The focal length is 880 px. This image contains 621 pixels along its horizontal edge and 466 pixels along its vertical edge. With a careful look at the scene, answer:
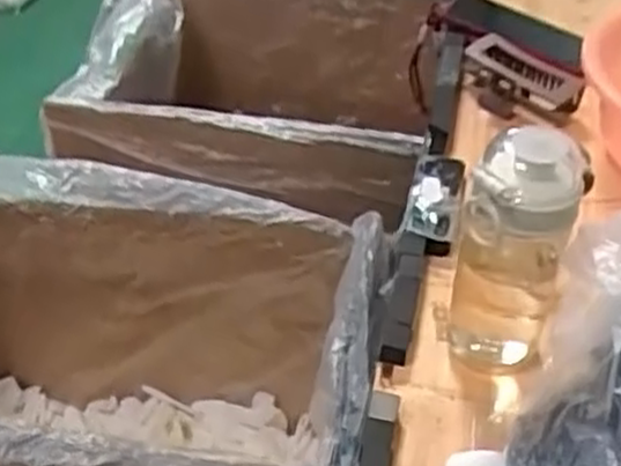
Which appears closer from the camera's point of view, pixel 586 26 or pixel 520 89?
pixel 520 89

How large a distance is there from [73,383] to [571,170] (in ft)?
2.876

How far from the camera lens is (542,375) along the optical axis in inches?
24.62

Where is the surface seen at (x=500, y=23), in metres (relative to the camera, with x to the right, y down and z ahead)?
(0.227, -0.250, 1.078)

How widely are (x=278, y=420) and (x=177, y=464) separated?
19.59 inches

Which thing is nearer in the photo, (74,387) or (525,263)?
(525,263)

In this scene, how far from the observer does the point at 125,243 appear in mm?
910

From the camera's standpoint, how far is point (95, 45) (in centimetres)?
129.1

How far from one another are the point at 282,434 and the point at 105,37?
0.612 m

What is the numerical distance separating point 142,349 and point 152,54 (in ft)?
1.320

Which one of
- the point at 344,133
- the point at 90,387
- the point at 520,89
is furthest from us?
the point at 90,387

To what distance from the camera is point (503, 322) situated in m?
0.661

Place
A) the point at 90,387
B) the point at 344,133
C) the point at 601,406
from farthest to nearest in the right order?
the point at 90,387
the point at 344,133
the point at 601,406

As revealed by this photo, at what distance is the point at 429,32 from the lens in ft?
3.772

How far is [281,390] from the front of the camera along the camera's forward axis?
1.097 metres

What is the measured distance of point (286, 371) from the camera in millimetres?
1069

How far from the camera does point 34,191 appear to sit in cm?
93.8

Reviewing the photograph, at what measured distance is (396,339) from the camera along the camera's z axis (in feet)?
2.151

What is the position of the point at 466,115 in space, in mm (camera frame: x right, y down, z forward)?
(174, -131, 995)

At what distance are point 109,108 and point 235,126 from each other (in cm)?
16.4

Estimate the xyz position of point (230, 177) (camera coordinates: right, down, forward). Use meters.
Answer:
(-0.096, -0.066, 1.066)

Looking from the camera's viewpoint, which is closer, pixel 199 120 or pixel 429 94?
pixel 199 120

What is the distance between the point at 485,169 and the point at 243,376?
0.606m
